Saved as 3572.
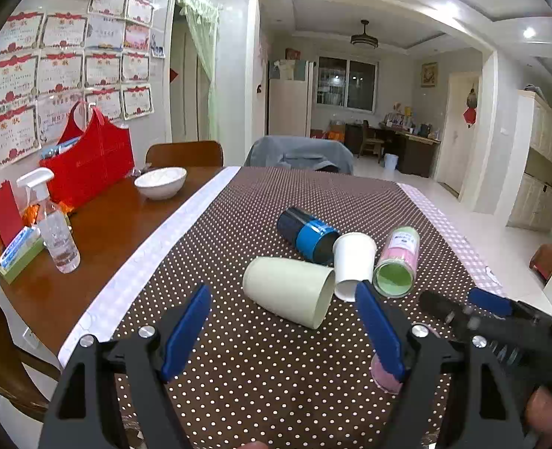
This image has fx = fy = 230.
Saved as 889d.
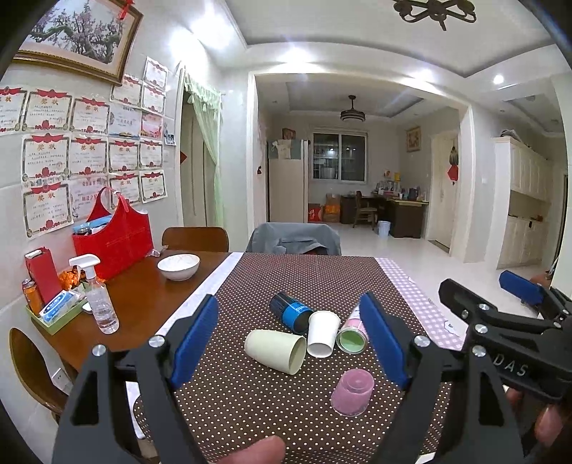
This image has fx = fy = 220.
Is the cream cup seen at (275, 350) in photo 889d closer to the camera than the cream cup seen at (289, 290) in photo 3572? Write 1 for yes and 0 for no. 0
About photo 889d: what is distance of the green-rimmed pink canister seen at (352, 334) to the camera 42.0 centimeters
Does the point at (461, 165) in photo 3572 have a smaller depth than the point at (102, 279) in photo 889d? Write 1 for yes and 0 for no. 0
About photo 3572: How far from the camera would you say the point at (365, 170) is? 345.3 centimeters
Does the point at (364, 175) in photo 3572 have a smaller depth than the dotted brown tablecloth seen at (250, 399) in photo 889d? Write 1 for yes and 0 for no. 0
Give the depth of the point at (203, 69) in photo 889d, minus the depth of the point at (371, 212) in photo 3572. 107.9 centimeters
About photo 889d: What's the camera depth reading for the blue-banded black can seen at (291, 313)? 48.2 centimeters
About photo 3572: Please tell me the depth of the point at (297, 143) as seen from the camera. 104.7 centimeters
